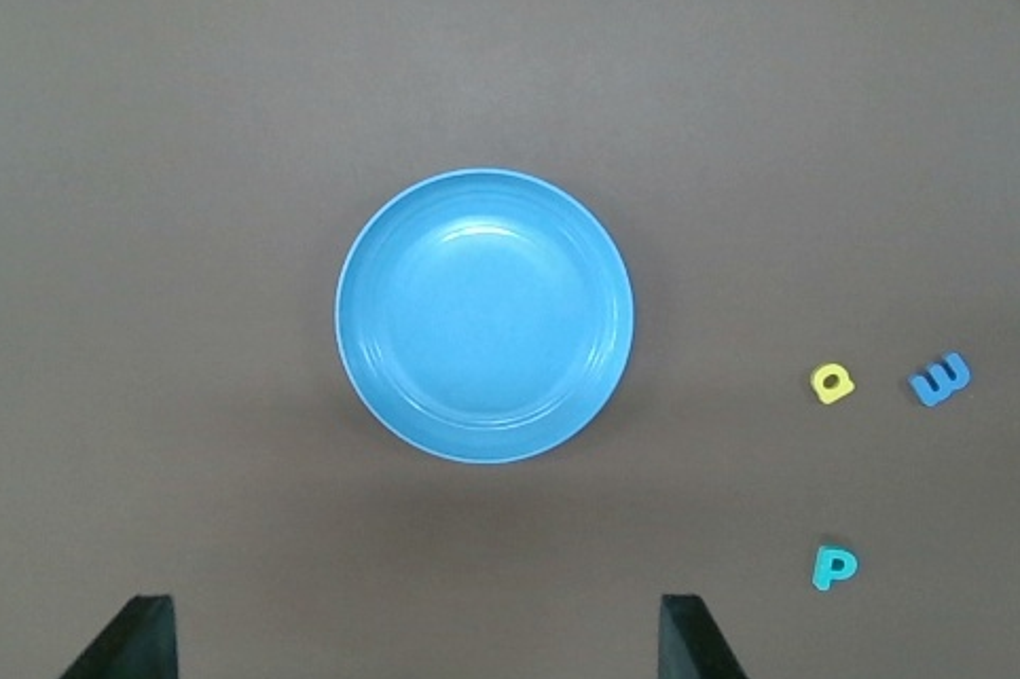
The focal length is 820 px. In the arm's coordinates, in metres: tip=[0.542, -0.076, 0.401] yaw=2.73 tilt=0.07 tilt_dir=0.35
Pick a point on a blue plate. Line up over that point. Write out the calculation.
Blue plate: pixel (481, 305)
Where the gripper would land: (487, 313)
Gap right in the image ≈ -0.005 m
Gap up in the image ≈ 0.006 m
Image right, in the arm's axes = (cos(yaw), sin(yaw)) = (cos(2.73), sin(2.73)) = (-0.916, 0.400)
Image up, in the arm's axes = (-sin(yaw), cos(yaw)) = (-0.400, -0.916)
Move = gap right * image right + gap up * image up = -0.005 * (-0.916, 0.400) + 0.006 * (-0.400, -0.916) = (0.002, -0.007) m
New position = tip + move = (0.542, -0.076) + (0.002, -0.007) = (0.544, -0.083) m
Length of the move = sqrt(0.002^2 + (-0.007)^2) = 0.007 m
Already lined up (within 0.02 m)? 0.007 < 0.02, so yes
